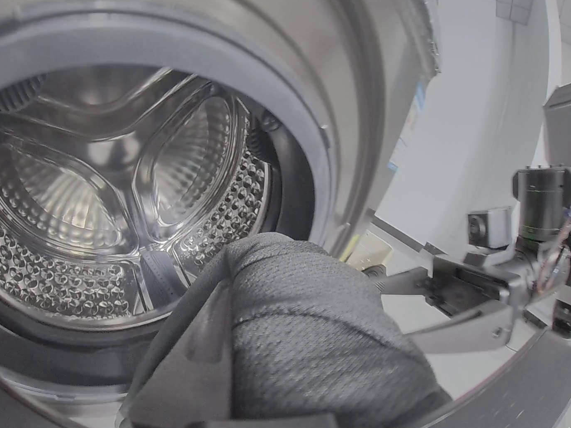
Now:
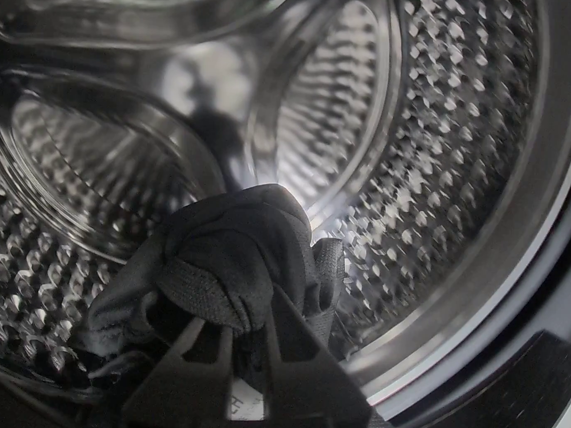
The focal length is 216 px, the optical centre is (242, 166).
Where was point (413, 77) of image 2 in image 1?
[238, 146]
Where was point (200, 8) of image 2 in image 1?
[109, 112]
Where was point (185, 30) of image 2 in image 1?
[101, 122]
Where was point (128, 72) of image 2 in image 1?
[67, 140]
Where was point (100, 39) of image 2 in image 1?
[52, 121]
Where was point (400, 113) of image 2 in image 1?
[231, 166]
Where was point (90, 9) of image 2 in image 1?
[47, 102]
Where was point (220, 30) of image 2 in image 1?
[120, 123]
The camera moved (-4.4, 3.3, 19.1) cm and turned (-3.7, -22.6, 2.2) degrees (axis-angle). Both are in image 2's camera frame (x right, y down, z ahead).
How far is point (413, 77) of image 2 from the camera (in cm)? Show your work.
Same point in image 1: (238, 146)
Lens distortion: too large to triangulate
Depth ≈ 19.4 cm
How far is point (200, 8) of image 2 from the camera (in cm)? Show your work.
Same point in image 1: (109, 112)
Lens distortion: too large to triangulate
Depth ≈ 15.3 cm
